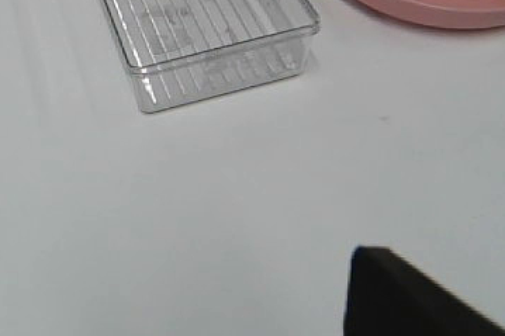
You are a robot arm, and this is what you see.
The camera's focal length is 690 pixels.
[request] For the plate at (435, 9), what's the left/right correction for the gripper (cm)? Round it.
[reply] right 21 centimetres
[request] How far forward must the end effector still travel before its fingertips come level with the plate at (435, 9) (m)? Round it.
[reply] 0.39 metres
